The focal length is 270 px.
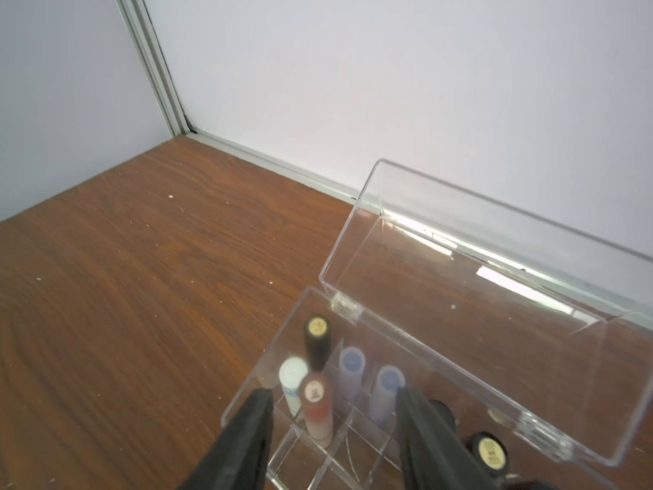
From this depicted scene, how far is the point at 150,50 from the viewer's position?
18.87 inches

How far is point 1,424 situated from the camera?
8.92 inches

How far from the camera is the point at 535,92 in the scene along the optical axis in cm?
25.7

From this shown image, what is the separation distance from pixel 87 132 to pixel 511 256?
2.237ft

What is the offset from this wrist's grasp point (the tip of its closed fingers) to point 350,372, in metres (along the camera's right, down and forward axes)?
(0.017, 0.030, 0.091)

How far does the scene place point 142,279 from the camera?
1.087 feet

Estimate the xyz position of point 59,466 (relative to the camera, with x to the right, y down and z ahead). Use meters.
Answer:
(-0.208, 0.160, 0.209)

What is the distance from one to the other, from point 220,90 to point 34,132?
0.284 m

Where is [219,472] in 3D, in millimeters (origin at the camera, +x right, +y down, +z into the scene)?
(-24, 47, 60)

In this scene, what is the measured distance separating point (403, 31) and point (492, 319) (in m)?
0.299

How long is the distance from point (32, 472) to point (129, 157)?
0.480m

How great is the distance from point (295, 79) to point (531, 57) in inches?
10.80

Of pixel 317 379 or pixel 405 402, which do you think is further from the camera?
pixel 317 379

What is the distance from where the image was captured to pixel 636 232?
0.274m

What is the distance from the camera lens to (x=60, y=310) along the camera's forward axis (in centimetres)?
30.1

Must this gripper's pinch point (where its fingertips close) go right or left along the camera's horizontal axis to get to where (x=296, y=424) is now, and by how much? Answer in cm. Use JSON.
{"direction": "left", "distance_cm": 2.4}

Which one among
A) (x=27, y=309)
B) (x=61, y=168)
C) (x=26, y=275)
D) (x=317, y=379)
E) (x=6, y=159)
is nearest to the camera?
(x=317, y=379)

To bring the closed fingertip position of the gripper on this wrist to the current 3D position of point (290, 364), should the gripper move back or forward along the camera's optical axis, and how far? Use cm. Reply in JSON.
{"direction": "forward", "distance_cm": 10.0}

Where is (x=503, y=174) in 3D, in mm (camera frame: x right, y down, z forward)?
(199, -74, 313)

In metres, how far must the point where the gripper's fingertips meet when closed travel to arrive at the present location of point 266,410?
0.020

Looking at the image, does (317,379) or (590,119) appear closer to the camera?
(317,379)

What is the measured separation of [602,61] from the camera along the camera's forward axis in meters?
0.224

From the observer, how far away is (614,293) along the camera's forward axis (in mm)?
314

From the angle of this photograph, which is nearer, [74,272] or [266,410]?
[266,410]

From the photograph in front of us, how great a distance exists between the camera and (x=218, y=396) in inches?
9.63

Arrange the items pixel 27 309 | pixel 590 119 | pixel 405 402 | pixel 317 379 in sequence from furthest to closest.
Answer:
pixel 27 309 > pixel 590 119 > pixel 317 379 > pixel 405 402

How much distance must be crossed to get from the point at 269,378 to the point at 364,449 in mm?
98
